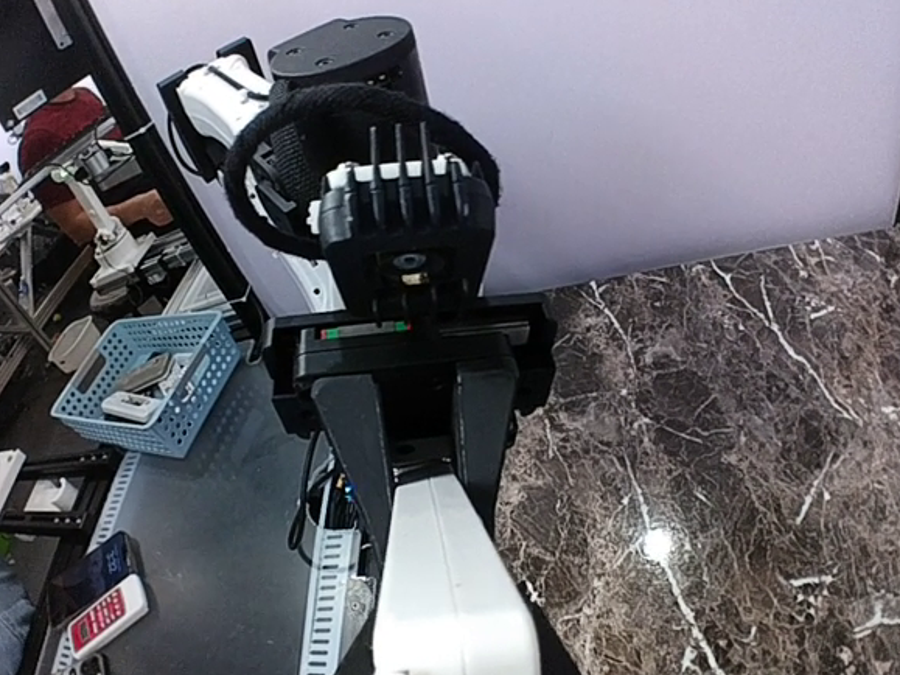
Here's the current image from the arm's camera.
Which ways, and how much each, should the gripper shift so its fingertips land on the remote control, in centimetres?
The three-part move needed to put the fingertips on the remote control is 0.1 cm to the left, 3.1 cm up and 1.9 cm back.
